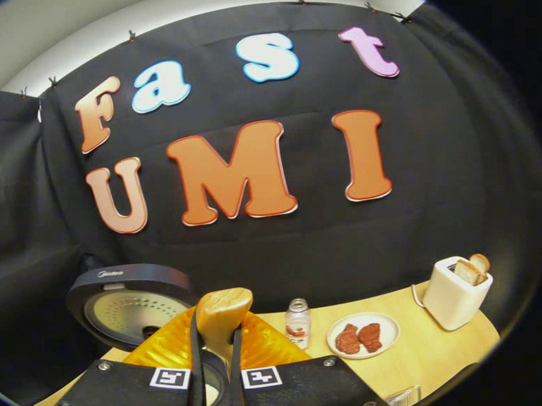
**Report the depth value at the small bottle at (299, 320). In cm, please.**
It's roughly 45.1cm from the lens.

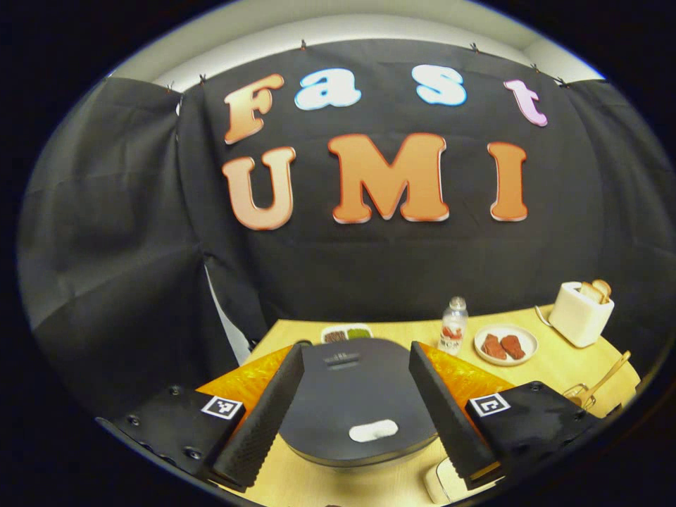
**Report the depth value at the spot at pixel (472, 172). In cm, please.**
It's roughly 57.0cm from the lens.

